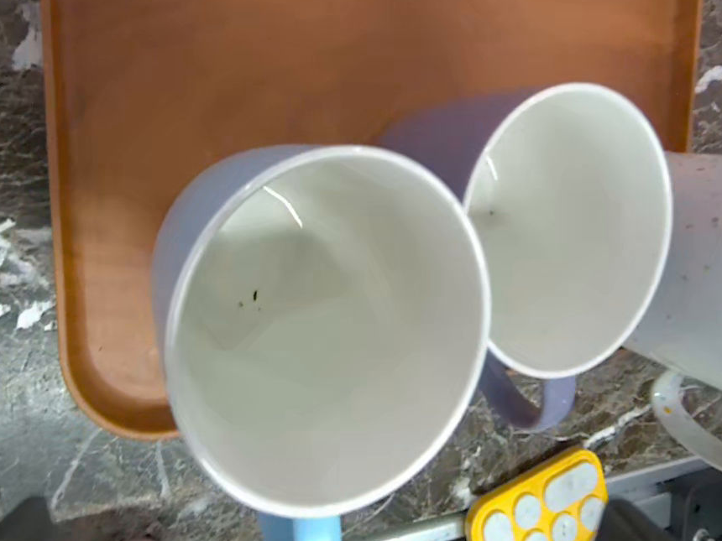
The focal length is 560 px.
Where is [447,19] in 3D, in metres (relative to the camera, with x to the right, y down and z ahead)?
(0.038, -0.105, 0.244)

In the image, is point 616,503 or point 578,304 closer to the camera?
point 616,503

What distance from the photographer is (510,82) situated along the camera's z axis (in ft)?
0.87

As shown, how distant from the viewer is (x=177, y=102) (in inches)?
7.97

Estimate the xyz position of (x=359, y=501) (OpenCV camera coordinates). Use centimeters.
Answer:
(-0.1, 5.2, 14.4)

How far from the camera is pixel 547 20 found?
267mm

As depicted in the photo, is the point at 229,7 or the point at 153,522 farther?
the point at 153,522

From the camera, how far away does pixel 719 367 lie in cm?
22.2

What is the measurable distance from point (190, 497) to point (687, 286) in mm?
211

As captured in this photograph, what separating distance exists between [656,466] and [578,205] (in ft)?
0.73

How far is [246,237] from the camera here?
8.78 inches

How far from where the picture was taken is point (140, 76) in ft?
0.64

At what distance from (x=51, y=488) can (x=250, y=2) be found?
190mm

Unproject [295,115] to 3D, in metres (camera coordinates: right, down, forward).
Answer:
(-0.027, -0.060, 0.223)

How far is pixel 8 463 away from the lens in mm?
208

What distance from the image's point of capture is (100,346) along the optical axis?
0.21 m

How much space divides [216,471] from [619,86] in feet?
0.88

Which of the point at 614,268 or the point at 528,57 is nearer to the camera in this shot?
the point at 614,268

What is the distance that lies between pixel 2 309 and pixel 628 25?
30.8 cm

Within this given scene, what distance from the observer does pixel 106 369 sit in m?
0.21

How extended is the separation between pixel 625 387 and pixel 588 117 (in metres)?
0.20

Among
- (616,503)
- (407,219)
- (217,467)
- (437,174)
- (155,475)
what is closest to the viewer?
(616,503)

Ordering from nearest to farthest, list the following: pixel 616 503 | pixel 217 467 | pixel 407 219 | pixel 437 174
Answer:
pixel 616 503, pixel 217 467, pixel 407 219, pixel 437 174
